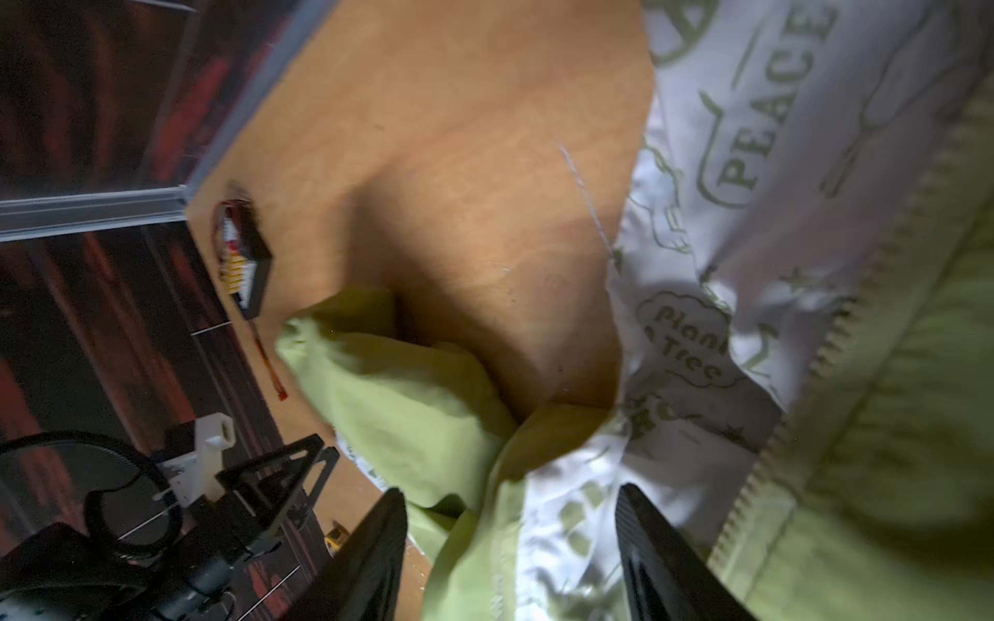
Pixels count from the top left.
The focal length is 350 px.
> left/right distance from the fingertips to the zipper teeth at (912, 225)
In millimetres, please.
Right by 76 mm.
